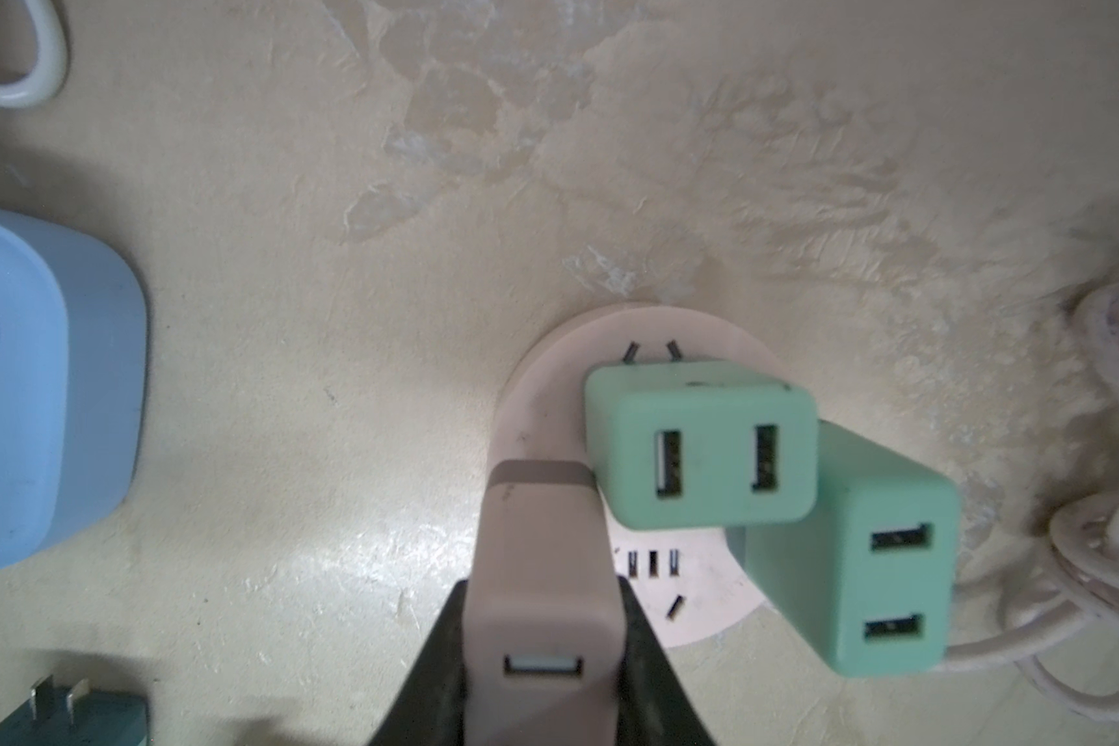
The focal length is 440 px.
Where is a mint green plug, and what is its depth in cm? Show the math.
Position in the image: (855, 570)
Edge pixels: (801, 634), (939, 474)
Apparent size = √((939 − 801)² + (634 − 474)²) = 211 px
Actual size ≈ 4.2 cm
Depth = focal length × actual size / apparent size = 440 × 4.2 / 211 = 8.8 cm
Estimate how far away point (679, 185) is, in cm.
14.7
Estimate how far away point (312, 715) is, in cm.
17.2
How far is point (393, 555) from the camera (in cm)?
16.3
